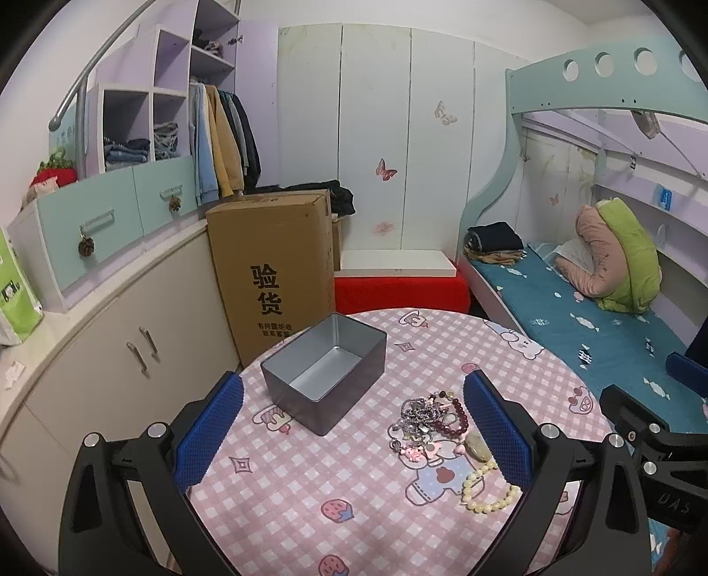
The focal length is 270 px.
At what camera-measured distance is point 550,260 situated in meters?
1.433

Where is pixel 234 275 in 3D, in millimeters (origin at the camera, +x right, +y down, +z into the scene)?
(-479, -85, 1008)

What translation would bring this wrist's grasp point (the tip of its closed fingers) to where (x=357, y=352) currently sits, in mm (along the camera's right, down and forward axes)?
(3, 50, 282)

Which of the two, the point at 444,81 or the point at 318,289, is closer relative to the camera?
the point at 318,289

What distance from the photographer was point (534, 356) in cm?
39.2

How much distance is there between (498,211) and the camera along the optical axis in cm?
156.0

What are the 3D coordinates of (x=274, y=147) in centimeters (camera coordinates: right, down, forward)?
(-46.1, -84.8, 133.7)

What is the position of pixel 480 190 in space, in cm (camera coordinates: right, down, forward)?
(78.7, -67.4, 150.7)

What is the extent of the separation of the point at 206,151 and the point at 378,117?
957 millimetres

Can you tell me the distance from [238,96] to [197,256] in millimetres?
1014

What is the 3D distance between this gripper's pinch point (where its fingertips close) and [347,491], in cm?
19.4

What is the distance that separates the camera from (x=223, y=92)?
0.951 metres

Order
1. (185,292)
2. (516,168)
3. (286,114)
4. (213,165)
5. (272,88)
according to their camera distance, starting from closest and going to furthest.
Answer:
(185,292) → (213,165) → (272,88) → (286,114) → (516,168)

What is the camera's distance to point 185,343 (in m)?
0.806

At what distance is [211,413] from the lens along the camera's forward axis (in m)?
0.077

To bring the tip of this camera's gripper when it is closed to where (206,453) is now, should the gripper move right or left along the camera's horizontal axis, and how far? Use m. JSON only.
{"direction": "left", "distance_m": 0.049}

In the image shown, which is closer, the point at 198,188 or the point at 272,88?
the point at 198,188

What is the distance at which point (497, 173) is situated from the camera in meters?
1.422

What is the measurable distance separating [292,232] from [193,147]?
0.610m

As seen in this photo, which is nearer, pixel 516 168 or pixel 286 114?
pixel 286 114

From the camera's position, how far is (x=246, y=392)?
1.139 feet

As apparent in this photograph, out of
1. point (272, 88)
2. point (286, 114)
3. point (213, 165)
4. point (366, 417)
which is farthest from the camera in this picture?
point (286, 114)

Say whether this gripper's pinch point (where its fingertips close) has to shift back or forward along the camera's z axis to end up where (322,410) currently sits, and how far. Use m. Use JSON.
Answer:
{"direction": "forward", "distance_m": 0.141}

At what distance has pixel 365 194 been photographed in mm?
1555

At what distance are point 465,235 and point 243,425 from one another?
1629 millimetres

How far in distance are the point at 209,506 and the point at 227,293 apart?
37.91 inches

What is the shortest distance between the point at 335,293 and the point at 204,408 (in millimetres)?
1388
